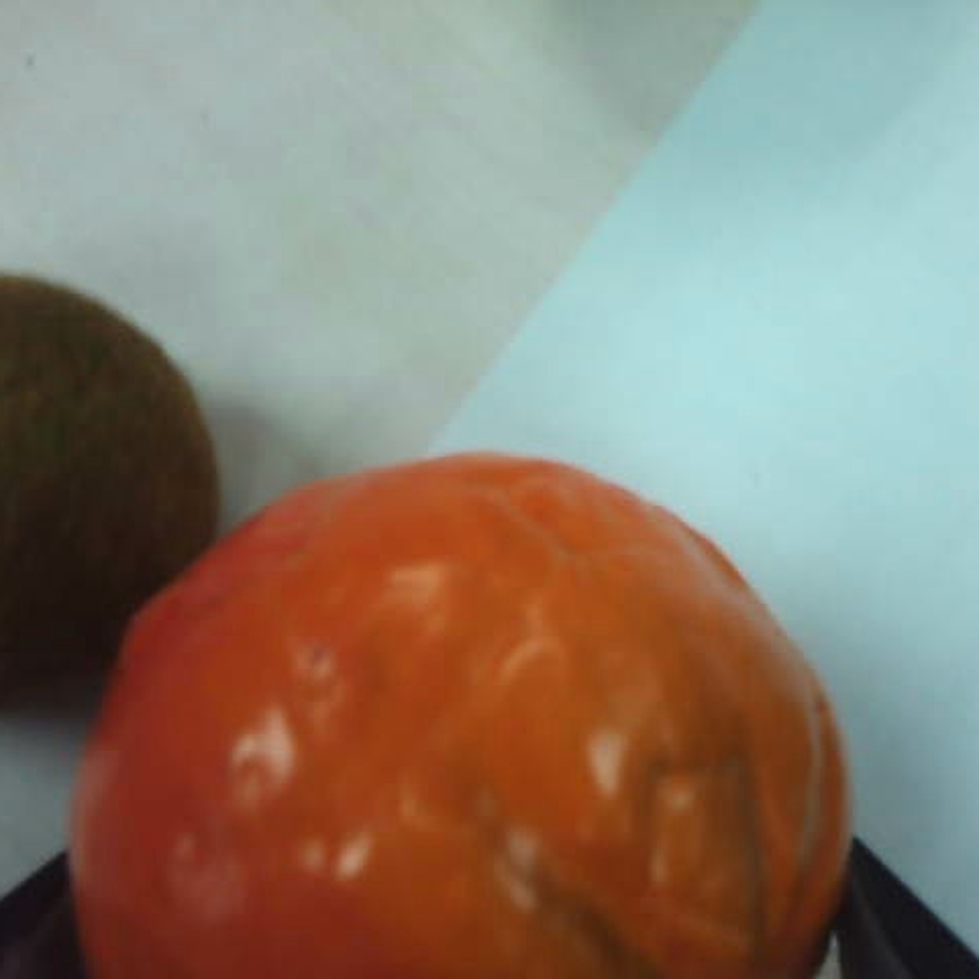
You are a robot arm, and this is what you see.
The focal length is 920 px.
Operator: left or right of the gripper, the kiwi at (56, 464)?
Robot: Left.
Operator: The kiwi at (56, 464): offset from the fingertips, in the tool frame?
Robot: Left 5.2 centimeters, up 2.5 centimeters, forward 3.4 centimeters.
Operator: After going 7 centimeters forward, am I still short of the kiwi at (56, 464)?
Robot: Nope
